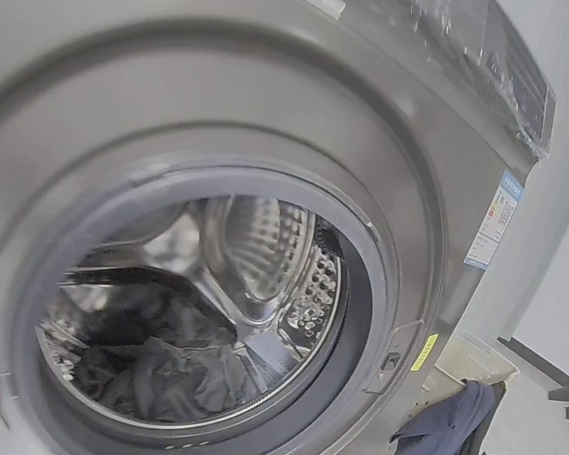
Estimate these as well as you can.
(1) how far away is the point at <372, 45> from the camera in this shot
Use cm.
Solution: Approximately 19 cm
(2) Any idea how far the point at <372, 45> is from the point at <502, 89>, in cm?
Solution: Approximately 14 cm
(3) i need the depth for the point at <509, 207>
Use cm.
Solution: Approximately 33 cm
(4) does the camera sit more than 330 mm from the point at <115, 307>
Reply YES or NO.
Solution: YES
